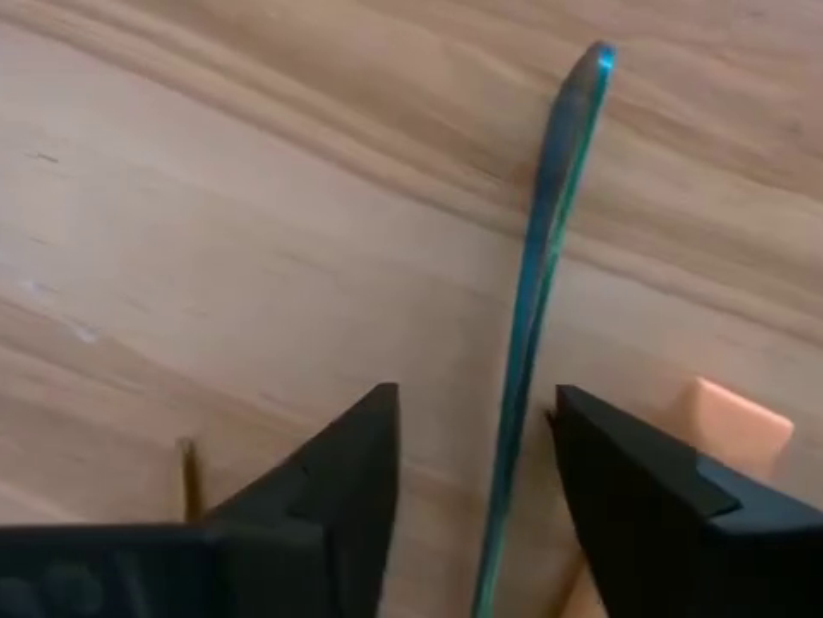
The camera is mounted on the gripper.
If this photo were flipped vertically, would the salmon handle appear on the right or left side of the gripper?
[a] left [b] right
b
In a 1x2 grid whose cells are indexed by increasing x, which cell contains the salmon handle, column 1 or column 0?
[a] column 0 [b] column 1
b
